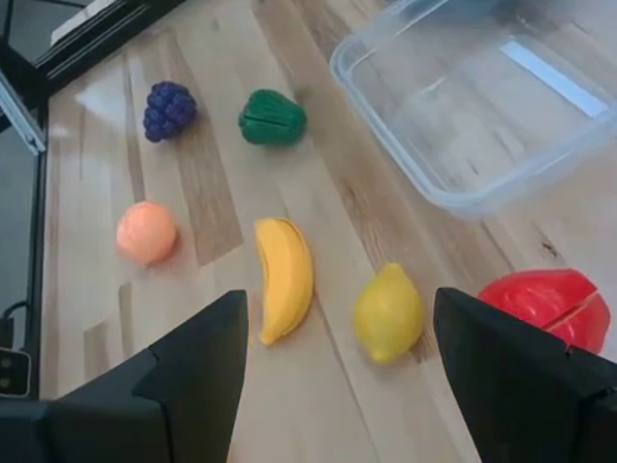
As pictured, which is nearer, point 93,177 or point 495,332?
point 495,332

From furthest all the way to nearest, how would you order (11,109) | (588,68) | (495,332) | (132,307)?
(11,109) → (132,307) → (588,68) → (495,332)

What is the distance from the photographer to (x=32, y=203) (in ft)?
1.775

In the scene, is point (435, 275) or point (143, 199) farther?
point (143, 199)

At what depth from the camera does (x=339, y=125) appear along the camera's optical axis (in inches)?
15.27

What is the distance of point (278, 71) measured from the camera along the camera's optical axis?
453 mm

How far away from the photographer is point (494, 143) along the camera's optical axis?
320 millimetres

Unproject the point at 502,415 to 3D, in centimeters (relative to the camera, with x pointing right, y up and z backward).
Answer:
(3.3, -3.1, -7.7)

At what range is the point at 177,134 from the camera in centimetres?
47.2

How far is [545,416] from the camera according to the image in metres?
0.065

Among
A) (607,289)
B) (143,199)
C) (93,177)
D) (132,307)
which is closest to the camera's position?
(607,289)

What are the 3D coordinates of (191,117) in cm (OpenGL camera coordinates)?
(-12.1, 11.7, -46.2)

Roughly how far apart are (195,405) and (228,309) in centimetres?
2.6

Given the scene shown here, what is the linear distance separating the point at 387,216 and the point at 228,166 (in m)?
0.169

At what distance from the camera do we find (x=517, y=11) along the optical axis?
356 millimetres

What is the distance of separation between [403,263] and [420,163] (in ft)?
0.262

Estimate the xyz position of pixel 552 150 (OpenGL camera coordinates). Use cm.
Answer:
(12.4, 4.1, -23.1)

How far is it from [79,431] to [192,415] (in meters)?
0.030

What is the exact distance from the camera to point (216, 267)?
376 millimetres

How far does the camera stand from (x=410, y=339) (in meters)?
0.264

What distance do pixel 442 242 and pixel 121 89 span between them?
0.459m

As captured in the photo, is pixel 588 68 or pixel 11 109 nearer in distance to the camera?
pixel 588 68

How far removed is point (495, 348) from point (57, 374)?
425mm
